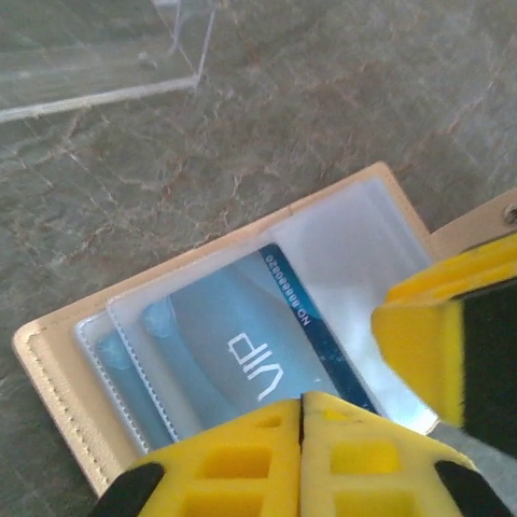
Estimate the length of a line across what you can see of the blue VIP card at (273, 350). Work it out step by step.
True size ≈ 5.2 cm
Opposite edges: (189, 399), (323, 322)
Size in pixels = sqrt((323 - 189)^2 + (399 - 322)^2) = 155 px
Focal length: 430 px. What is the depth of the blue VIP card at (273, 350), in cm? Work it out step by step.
Depth = focal length * true size / size in pixels = 430 * 5.2 / 155 = 14.4 cm
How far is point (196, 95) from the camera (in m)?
0.169
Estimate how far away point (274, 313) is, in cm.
14.5
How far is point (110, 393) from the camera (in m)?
0.121
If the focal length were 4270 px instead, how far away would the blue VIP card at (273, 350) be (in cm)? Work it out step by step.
Depth = focal length * true size / size in pixels = 4270 * 5.2 / 155 = 143.3 cm
